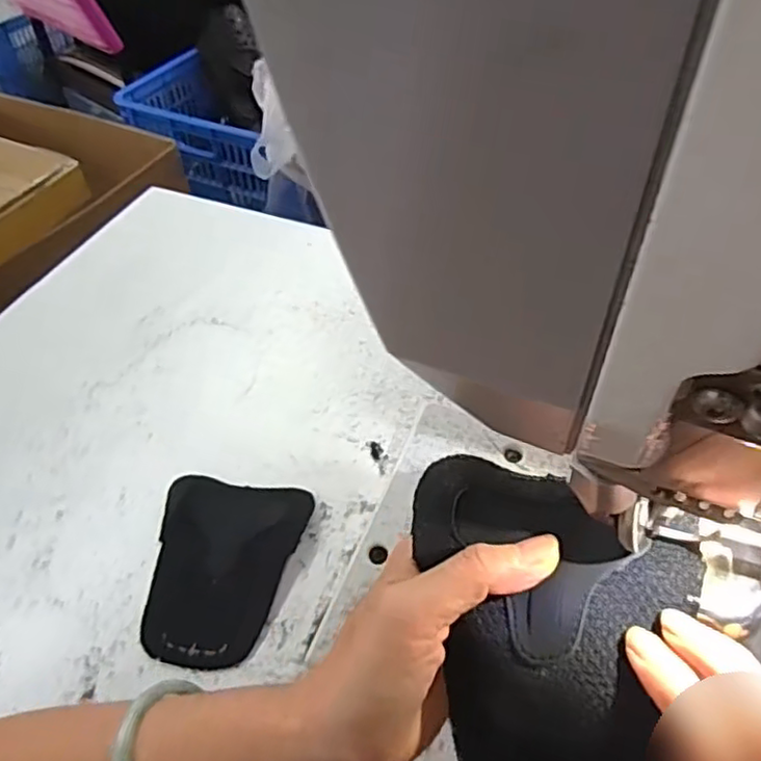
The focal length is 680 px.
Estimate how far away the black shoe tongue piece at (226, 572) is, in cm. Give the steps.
Edge pixels: (244, 485), (205, 670)
Real span ≈ 12.4 cm
Apparent span = √((244 - 205)² + (670 - 485)²) = 189 px
Depth = focal length × real span / apparent span = 680 × 12.4 / 189 = 44.6 cm
